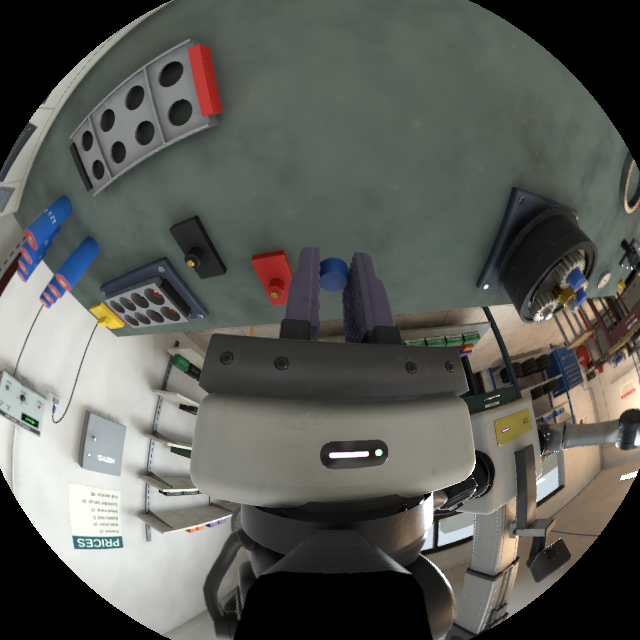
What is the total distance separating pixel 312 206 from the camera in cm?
16.0

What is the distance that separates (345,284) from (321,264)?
1.8cm

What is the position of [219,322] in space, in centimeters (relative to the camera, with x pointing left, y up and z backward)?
(15.3, -0.4, -29.9)

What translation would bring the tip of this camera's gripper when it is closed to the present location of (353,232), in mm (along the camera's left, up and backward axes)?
(-23, 51, -52)

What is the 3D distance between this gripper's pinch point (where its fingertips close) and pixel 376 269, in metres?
0.105

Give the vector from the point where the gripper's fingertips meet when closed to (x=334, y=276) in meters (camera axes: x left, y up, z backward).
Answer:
(-0.001, -0.004, 0.011)

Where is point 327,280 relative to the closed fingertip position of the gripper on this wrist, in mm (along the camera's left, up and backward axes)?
(3, -6, 9)

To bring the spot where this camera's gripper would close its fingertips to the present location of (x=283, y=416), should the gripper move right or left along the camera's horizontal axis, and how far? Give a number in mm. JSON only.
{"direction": "left", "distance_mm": 17}

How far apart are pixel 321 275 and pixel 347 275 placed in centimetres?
1.5

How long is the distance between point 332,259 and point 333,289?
0.018 meters

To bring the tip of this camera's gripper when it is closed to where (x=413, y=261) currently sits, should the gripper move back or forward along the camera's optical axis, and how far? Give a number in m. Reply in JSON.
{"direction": "forward", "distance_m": 0.076}

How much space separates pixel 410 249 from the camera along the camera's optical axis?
7.55 inches

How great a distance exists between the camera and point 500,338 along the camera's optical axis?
1249mm

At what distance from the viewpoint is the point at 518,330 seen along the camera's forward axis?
5.962 feet

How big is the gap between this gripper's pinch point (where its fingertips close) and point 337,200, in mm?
75

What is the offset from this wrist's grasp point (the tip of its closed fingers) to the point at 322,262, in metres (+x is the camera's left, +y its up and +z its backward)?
(0.006, 0.005, 0.008)

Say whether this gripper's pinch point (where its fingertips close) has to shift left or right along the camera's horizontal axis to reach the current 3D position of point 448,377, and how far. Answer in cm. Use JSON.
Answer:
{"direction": "right", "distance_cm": 3.9}

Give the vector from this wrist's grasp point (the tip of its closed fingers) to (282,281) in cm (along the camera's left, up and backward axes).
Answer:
(4.6, 1.2, -8.8)

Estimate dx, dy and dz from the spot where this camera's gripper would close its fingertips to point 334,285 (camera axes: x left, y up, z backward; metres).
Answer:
(-0.001, -0.008, 0.006)

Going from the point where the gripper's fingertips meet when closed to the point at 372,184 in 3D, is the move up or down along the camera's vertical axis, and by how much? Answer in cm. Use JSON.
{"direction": "up", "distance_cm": 7.9}
